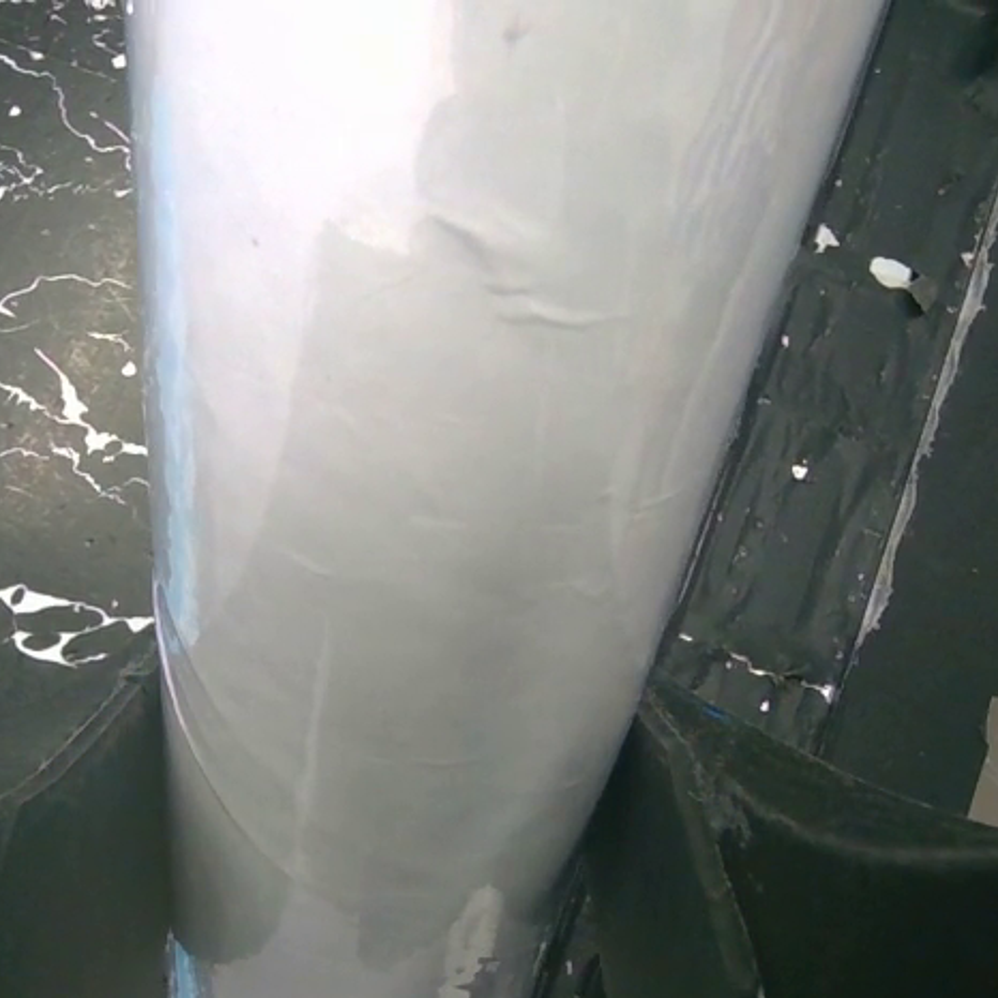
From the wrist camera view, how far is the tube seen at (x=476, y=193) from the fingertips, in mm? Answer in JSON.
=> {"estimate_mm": 96}
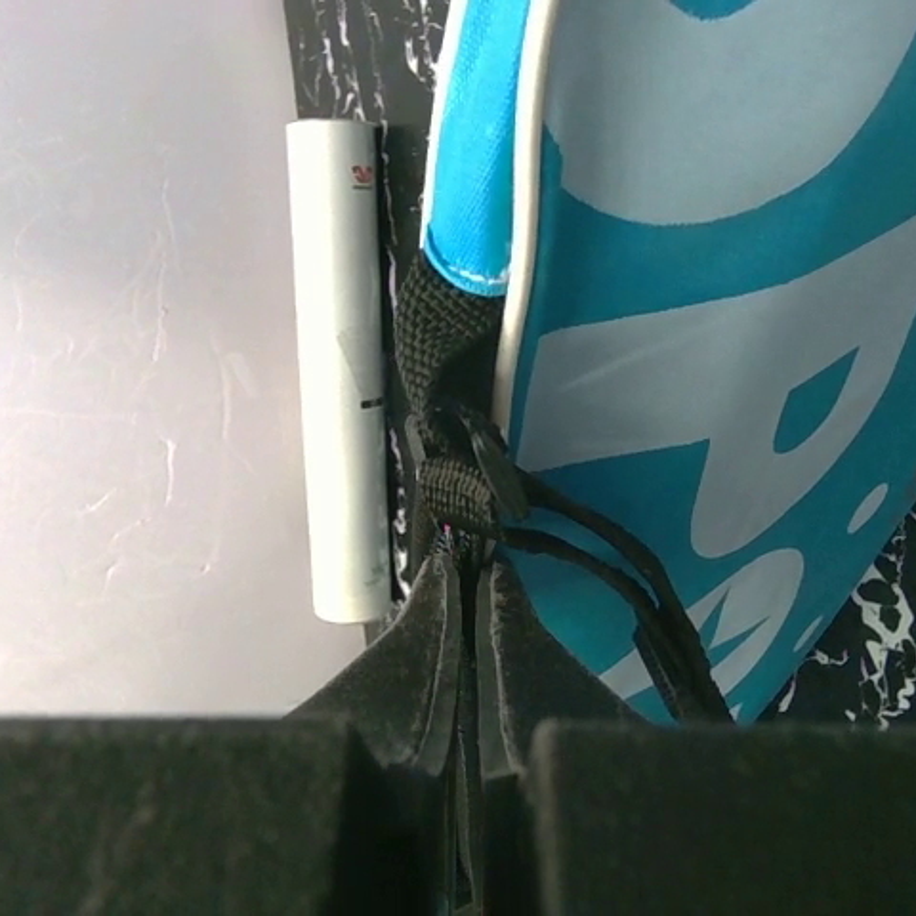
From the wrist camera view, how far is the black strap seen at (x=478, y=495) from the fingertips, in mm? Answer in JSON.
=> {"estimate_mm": 25}
